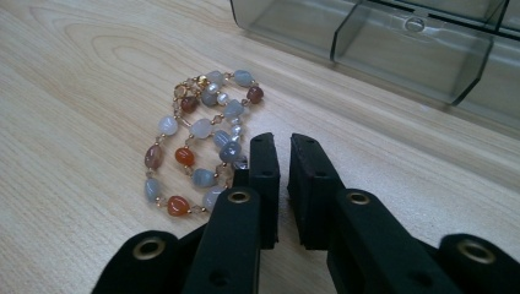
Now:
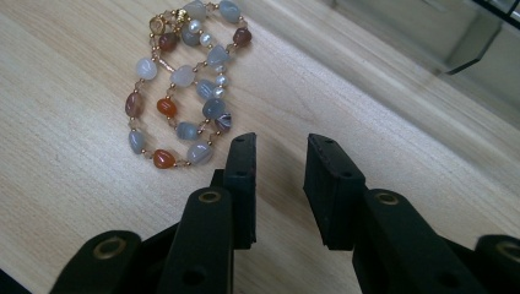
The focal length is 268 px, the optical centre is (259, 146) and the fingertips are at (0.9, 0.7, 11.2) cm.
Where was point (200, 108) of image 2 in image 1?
[216, 156]
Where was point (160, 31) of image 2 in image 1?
[182, 95]
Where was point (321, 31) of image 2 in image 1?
[326, 87]
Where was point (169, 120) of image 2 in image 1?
[186, 169]
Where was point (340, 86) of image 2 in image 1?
[351, 128]
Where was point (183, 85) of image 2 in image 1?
[201, 137]
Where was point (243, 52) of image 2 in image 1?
[256, 108]
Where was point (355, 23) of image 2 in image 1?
[355, 79]
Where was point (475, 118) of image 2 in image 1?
[500, 144]
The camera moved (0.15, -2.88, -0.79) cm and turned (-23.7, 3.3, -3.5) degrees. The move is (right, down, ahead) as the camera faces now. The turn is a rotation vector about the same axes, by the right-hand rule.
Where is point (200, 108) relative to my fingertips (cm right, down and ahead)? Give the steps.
Same point in image 1: (216, 156)
Lens distortion: small
Without the rotation = (216, 156) rotated by (23.7, -3.3, 3.5) degrees = (199, 36)
Parallax in y = 36 − 108 = -72 px
Pixels from centre = 36 − 146 = -110 px
Depth = (focal length × move down − pixels from centre × move ahead) / parallax = (268 × (-2.88) − (-110) × (-0.79)) / (-72) = (-771.84 − 86.9) / (-72) = -858.74 / (-72) = 11.9 cm
Right of the camera = (x − centre x) × depth / focal length = (200 − 259) × 11.9 / 268 = -2.6 cm
Down from the camera = (y − centre y) × depth / focal length = (108 − 146) × 11.9 / 268 = -1.7 cm
From the fingertips = (right, down, depth) − fingertips = (-2.6, -1.7, 11.9) − (0.9, 0.7, 11.2) = (-3.5, -2.4, 0.7) cm
Between the fingers? no
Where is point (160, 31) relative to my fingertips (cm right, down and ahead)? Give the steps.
Same point in image 1: (182, 95)
Lens distortion: small
Without the rotation = (182, 95) rotated by (23.7, -3.3, 3.5) degrees = (155, -47)
Parallax in y = -47 − 31 = -78 px
Pixels from centre = -47 − 146 = -193 px
Depth = (focal length × move down − pixels from centre × move ahead) / parallax = (268 × (-2.88) − (-193) × (-0.79)) / (-78) = (-771.84 − 152.47) / (-78) = -924.31 / (-78) = 11.9 cm
Right of the camera = (x − centre x) × depth / focal length = (160 − 259) × 11.9 / 268 = -4.4 cm
Down from the camera = (y − centre y) × depth / focal length = (31 − 146) × 11.9 / 268 = -5.1 cm
From the fingertips = (right, down, depth) − fingertips = (-4.4, -5.1, 11.9) − (0.9, 0.7, 11.2) = (-5.3, -5.8, 0.7) cm
Between the fingers? no
